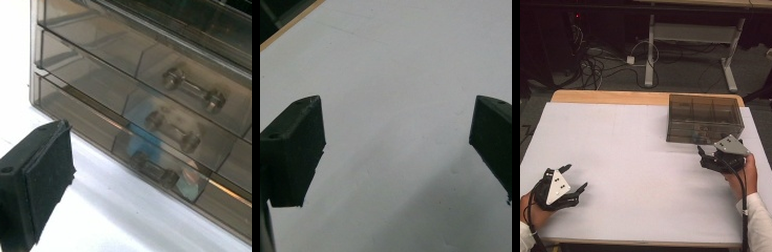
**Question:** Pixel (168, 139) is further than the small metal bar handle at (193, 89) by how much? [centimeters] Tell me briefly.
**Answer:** Roughly 2.5 centimetres.

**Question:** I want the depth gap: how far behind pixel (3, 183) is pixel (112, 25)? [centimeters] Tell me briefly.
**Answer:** Estimated 8.3 centimetres.

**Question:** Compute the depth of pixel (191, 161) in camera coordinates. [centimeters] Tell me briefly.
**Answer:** Looks like 16.3 centimetres.

